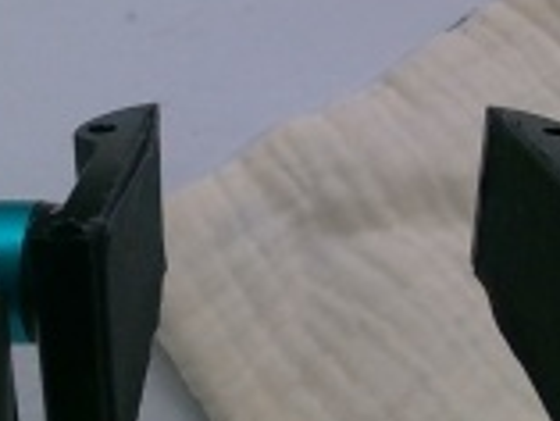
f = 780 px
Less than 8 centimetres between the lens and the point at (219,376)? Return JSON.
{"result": false}
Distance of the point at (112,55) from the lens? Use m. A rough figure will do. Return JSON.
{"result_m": 0.20}
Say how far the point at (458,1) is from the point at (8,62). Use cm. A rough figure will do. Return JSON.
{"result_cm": 13}
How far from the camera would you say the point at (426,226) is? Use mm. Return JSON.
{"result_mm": 190}
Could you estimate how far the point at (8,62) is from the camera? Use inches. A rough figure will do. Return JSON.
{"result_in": 7}
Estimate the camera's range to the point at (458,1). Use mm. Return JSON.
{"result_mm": 229}
